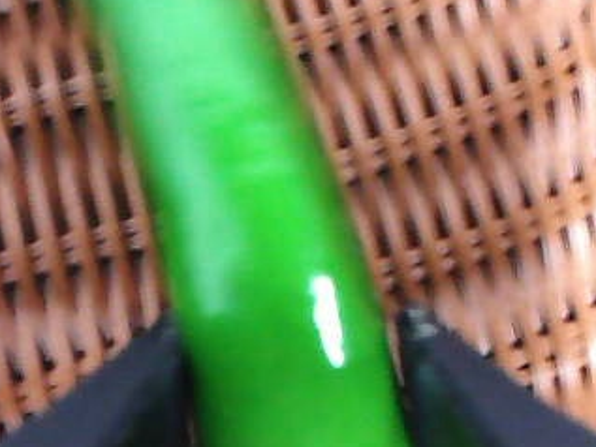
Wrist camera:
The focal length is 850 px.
the spot at x=318, y=85 z distance from camera (mm) ... 144
real distance the spot at x=499, y=169 to the spot at x=14, y=323 (mm) ... 86
the spot at x=369, y=91 depth value (mm) ... 144
range to the spot at x=499, y=169 (mm) ... 147
camera range to the spot at x=23, y=29 (mm) ... 140
